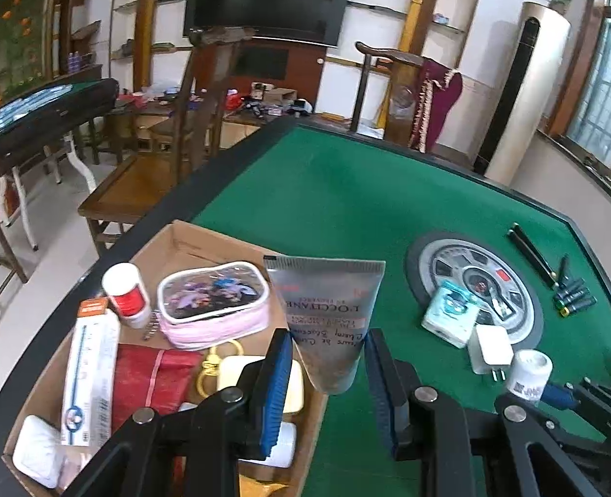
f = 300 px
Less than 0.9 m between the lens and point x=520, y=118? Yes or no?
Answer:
No.
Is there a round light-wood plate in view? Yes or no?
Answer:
No.
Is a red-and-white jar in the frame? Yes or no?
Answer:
Yes.
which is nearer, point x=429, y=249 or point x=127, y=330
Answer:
Point x=127, y=330.
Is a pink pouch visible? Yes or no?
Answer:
Yes.
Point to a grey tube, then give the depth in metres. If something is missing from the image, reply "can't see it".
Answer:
x=330, y=315, 0.108 m
